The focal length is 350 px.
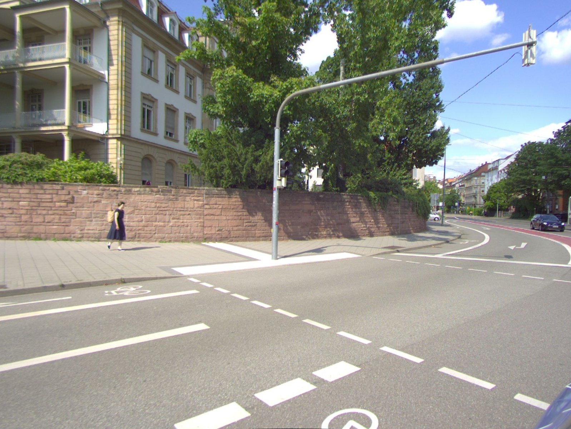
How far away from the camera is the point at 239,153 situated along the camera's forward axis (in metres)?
14.5

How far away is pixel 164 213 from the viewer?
15.0 metres

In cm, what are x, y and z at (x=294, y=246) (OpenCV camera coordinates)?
(41, 129, 1495)

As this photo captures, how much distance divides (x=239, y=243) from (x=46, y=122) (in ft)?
74.2

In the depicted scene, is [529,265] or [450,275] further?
[529,265]

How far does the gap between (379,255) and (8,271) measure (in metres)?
11.0

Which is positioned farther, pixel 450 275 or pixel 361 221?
pixel 361 221

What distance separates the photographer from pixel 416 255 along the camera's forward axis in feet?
43.3

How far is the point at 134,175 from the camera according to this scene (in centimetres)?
2741

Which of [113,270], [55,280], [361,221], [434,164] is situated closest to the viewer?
[55,280]

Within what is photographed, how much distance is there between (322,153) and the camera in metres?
19.3

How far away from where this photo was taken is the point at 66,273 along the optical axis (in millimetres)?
8089

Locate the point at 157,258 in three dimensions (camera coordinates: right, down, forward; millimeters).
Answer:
(-3930, 1284, 10957)

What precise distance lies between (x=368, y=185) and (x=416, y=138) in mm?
10685

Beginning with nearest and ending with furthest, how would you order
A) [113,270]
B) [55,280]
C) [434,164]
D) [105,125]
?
[55,280], [113,270], [105,125], [434,164]

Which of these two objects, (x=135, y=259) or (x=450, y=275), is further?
(x=135, y=259)

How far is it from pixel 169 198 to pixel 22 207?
5.45 m

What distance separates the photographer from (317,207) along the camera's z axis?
17.8 m

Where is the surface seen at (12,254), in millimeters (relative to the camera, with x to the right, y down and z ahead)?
(-7953, 1115, 10519)

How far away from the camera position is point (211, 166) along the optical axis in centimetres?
1549

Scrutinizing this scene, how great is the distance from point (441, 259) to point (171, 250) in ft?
30.8

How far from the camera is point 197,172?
15457mm

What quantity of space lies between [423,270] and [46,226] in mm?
13952
